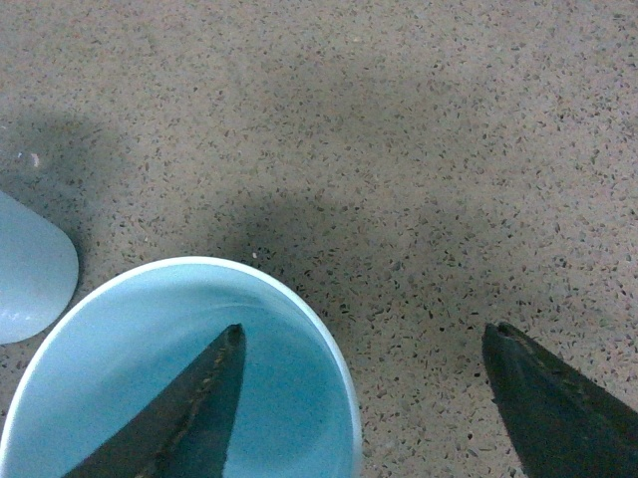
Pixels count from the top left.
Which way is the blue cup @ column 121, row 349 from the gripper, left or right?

Going by the photo, left.

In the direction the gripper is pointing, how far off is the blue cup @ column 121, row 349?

1.0 centimeters from the fingertips.

